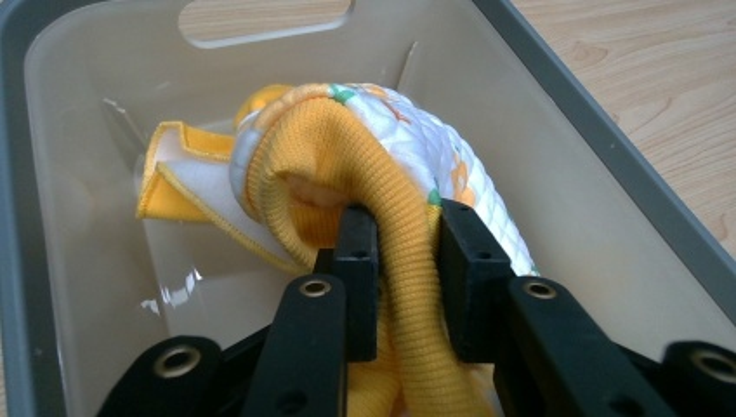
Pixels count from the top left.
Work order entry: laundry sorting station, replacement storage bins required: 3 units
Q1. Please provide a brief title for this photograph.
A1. Gripper Holding Fabric Over a Bin

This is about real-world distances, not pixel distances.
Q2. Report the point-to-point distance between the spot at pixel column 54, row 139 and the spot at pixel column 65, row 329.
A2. Around 0.06 m.

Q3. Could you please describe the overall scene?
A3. A black gripper is positioned around a yellow ribbed portion of a fabric item, which also has a white quilted section with a colorful print. The item is in a translucent plastic bin with a grey rim. The bin rests on a surface with a light wood-grain appearance.

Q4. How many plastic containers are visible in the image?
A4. There is one plastic container visible.

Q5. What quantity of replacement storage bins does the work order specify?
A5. 3 units

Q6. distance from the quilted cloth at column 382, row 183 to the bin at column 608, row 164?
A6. Close to 0.11 m.

